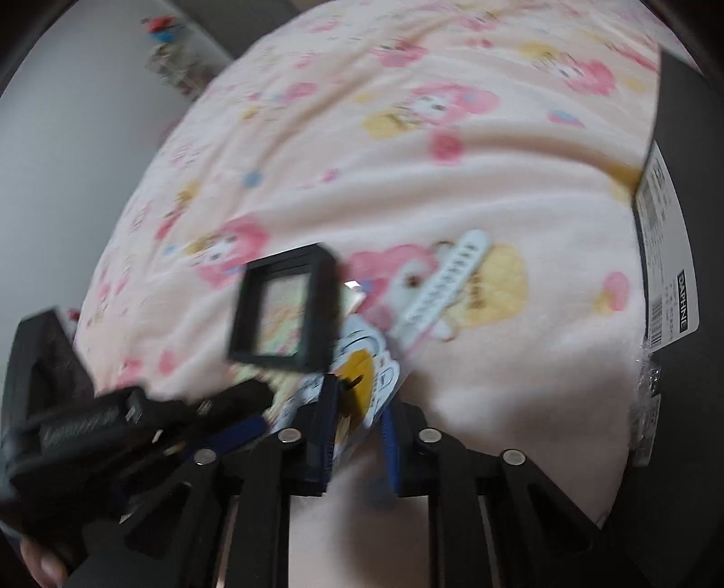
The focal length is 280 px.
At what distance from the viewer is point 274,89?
0.347m

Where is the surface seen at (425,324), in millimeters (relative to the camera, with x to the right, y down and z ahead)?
(30, 7, 126)

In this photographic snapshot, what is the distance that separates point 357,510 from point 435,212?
154 mm

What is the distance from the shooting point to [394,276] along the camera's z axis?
0.467 feet

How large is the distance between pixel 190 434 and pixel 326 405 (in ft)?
0.206

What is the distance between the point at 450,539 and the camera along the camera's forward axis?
0.138ft

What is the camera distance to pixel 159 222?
1.086 ft

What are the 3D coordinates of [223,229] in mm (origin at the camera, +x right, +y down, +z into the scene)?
(-122, -72, 224)

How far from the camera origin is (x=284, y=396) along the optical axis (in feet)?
0.474

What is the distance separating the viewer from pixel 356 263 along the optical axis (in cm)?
15.7

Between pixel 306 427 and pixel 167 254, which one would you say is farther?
pixel 167 254

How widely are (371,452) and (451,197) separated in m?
0.135

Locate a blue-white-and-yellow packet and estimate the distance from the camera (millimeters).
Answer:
[362, 376], 119 millimeters

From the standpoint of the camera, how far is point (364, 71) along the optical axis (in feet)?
0.722

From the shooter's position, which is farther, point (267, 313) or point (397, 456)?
point (267, 313)

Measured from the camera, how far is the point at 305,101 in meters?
0.230

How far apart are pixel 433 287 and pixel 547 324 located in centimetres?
5.6

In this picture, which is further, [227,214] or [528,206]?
[227,214]
